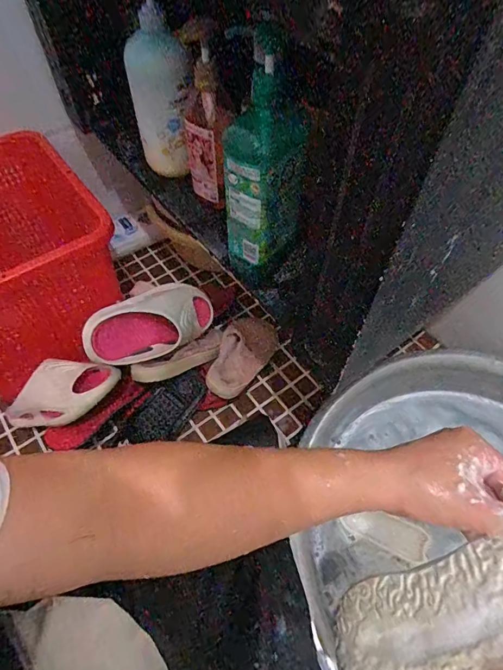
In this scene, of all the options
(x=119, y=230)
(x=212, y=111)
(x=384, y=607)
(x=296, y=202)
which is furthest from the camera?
(x=119, y=230)

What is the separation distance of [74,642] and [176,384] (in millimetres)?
511

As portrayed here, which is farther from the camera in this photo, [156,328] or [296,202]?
[156,328]

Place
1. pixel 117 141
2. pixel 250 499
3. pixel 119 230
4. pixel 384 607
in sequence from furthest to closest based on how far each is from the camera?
pixel 119 230 → pixel 117 141 → pixel 384 607 → pixel 250 499

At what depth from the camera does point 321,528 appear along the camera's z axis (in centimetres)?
64.2

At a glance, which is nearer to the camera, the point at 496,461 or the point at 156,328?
the point at 496,461

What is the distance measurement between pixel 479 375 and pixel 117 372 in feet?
2.138

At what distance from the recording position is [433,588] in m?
0.324

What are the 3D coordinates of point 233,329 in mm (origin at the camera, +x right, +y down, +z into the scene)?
(-39, -11, 862)

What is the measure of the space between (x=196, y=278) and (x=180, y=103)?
0.534m

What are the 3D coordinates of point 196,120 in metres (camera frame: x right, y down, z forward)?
(-0.080, -0.311, 0.586)

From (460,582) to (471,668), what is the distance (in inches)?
2.03

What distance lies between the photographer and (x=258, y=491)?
11.05 inches

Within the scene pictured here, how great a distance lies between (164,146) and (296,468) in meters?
0.571

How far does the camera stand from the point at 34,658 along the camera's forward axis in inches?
9.96

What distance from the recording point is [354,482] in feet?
0.933

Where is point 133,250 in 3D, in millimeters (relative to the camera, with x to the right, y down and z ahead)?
(-307, -220, 1052)

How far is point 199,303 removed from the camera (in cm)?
81.8

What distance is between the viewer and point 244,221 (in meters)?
0.479

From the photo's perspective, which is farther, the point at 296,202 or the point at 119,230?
the point at 119,230

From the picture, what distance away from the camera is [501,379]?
724 mm

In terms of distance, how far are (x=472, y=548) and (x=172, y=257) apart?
907mm

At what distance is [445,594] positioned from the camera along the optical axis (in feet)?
1.030
